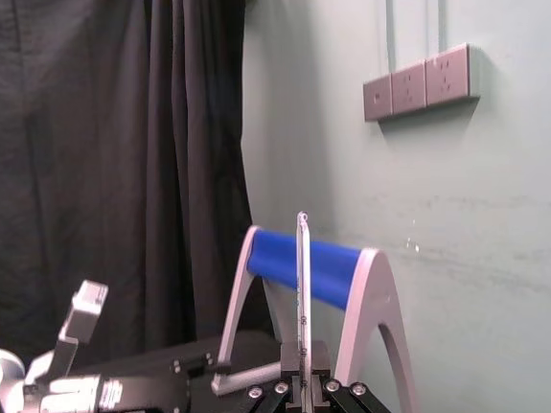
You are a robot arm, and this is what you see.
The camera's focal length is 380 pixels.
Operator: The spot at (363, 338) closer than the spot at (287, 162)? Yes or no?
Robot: Yes
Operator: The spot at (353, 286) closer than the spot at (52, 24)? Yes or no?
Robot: Yes
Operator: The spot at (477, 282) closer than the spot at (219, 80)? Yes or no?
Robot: Yes
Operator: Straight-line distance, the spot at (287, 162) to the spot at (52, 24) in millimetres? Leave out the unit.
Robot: 848
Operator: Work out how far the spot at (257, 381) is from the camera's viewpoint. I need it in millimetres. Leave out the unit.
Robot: 642
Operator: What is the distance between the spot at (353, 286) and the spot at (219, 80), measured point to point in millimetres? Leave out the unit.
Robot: 906
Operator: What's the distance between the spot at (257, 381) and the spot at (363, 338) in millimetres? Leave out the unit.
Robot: 323
